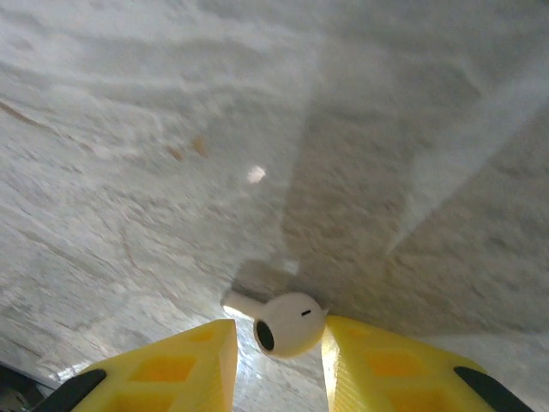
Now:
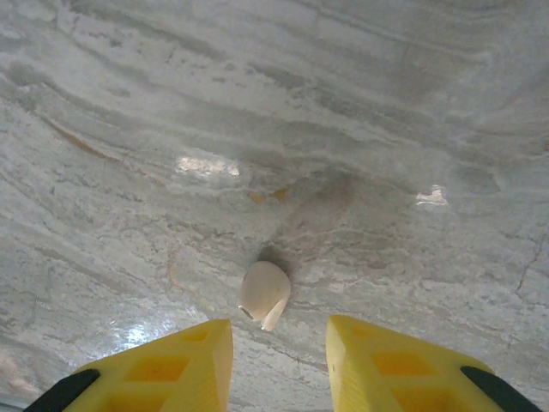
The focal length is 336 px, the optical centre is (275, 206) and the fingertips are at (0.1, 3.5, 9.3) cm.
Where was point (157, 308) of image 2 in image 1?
[128, 294]
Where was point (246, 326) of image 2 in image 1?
[213, 316]
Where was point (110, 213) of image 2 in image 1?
[60, 188]
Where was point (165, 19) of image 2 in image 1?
out of view
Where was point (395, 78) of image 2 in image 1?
out of view
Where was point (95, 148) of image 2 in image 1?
[27, 115]
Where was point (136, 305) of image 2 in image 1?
[112, 291]
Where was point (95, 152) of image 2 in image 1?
[28, 120]
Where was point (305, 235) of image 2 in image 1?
[239, 196]
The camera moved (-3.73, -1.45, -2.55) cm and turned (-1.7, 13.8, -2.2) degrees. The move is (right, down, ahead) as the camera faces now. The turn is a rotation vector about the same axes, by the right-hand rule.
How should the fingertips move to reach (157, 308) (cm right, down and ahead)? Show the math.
Match in image 1: (128, 294)
Lens distortion: small
With the camera's turn undone = (128, 294) rotated by (1.7, -13.8, 2.2) degrees = (16, 288)
Shift in x = 16 - 157 = -141 px
Pixels from centre = 16 - 275 = -259 px
Depth = (focal length * move right - pixels from centre * move ahead) / shift = (336 * (-3.73) - (-259) * (-2.55)) / (-141) = (-1253.28 - 660.45) / (-141) = -1913.73 / (-141) = 13.6 cm
Right of the camera = (x - centre x) * depth / focal length = (157 - 275) * 13.6 / 336 = -4.8 cm
Down from the camera = (y - centre y) * depth / focal length = (308 - 206) * 13.6 / 336 = 4.1 cm
Offset = (right, down, depth) - fingertips = (-4.8, 4.1, 13.6) - (0.1, 3.5, 9.3) = (-4.9, 0.6, 4.3) cm
Between the fingers? no
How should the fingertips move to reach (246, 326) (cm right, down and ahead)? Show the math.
Match in image 1: (213, 316)
Lens distortion: small
With the camera's turn undone = (213, 316) rotated by (1.7, -13.8, 2.2) degrees = (120, 309)
Shift in x = 120 - 246 = -126 px
Pixels from centre = 120 - 275 = -155 px
Depth = (focal length * move right - pixels from centre * move ahead) / shift = (336 * (-3.73) - (-155) * (-2.55)) / (-126) = (-1253.28 - 395.25) / (-126) = -1648.53 / (-126) = 13.1 cm
Right of the camera = (x - centre x) * depth / focal length = (246 - 275) * 13.1 / 336 = -1.1 cm
Down from the camera = (y - centre y) * depth / focal length = (326 - 206) * 13.1 / 336 = 4.7 cm
Offset = (right, down, depth) - fingertips = (-1.1, 4.7, 13.1) - (0.1, 3.5, 9.3) = (-1.2, 1.2, 3.8) cm
Between the fingers? no
